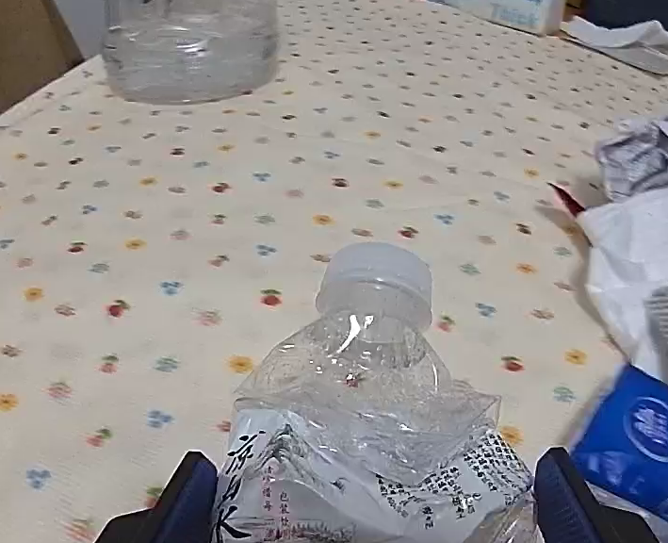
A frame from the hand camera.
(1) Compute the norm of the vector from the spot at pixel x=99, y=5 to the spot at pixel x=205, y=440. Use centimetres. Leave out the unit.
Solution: 133.4
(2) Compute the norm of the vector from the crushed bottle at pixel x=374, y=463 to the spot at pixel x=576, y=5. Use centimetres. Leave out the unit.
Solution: 82.4
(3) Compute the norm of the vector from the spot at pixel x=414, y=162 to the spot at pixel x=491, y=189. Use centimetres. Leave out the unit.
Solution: 4.3
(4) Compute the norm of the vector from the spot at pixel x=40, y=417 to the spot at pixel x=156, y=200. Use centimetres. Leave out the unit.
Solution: 12.3
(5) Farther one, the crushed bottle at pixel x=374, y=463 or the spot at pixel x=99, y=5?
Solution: spot at pixel x=99, y=5
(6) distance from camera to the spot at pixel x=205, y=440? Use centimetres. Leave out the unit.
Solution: 16.2
